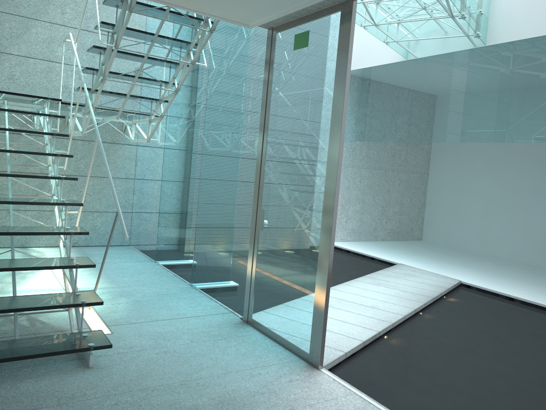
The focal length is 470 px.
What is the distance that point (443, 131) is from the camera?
568 centimetres

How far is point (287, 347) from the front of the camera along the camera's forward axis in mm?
2899

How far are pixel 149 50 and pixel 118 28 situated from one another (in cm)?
42

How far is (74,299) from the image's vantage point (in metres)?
2.64

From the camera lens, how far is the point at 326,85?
8.87 feet

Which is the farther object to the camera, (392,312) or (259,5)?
(392,312)

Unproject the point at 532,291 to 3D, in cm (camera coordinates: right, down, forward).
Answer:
(282, 112, 513)

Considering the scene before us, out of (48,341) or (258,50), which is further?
(258,50)

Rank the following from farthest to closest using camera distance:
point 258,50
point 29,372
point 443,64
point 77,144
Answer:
1. point 443,64
2. point 77,144
3. point 258,50
4. point 29,372

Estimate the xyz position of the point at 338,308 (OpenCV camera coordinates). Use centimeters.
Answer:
(53, 98, 386)

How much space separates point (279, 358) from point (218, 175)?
1593 millimetres

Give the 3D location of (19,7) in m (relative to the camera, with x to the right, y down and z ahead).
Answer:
(-2.61, -1.87, 4.88)

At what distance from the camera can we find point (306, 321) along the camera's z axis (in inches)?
109

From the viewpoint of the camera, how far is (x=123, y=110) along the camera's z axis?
4.28m

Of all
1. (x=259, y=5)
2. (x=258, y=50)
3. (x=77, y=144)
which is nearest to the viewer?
(x=259, y=5)

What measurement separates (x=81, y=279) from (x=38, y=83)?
7.57 ft

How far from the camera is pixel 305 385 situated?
2424 millimetres

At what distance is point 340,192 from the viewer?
24.6 ft

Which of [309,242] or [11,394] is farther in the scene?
[309,242]

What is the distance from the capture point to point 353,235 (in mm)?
7734

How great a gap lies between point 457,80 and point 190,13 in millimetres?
3164

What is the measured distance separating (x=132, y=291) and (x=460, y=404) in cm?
252

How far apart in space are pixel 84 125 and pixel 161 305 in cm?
197
